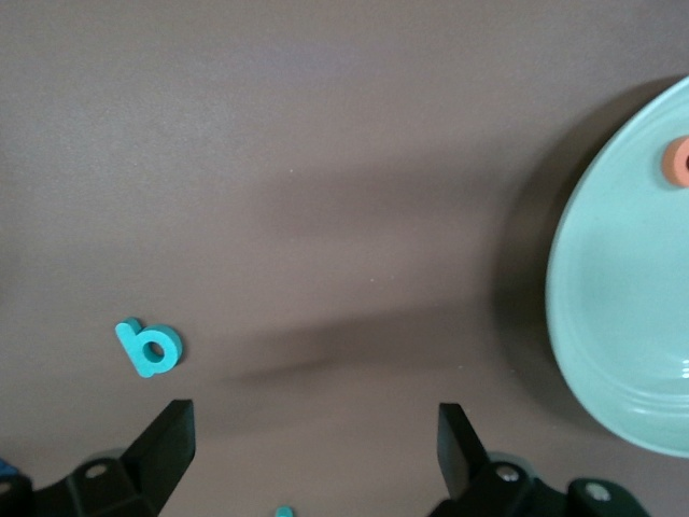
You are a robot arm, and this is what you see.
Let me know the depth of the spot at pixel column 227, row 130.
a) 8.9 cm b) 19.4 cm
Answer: b
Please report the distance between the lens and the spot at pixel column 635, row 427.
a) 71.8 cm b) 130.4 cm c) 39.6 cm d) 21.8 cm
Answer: d
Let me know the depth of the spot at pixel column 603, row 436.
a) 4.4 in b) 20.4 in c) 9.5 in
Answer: c
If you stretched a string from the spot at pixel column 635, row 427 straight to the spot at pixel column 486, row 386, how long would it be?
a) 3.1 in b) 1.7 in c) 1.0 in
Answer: a
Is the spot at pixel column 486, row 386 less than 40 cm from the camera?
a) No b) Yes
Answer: b
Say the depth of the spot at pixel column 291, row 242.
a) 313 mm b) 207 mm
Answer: b
